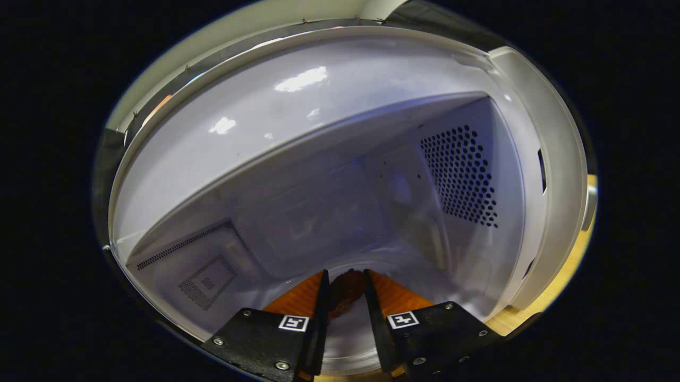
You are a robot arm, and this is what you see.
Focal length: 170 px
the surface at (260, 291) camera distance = 24.2 centimetres
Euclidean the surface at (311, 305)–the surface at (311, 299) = 0.8 centimetres
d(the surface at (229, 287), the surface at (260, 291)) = 6.9 centimetres
